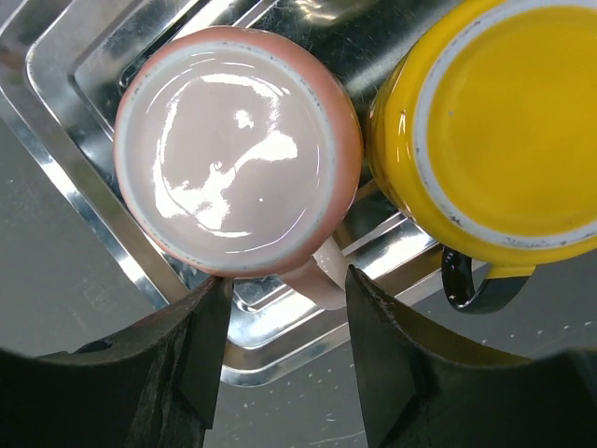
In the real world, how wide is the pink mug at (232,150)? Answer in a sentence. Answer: My estimate is 7.6 centimeters.
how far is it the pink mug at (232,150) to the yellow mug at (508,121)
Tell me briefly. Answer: Close to 7.9 centimeters.
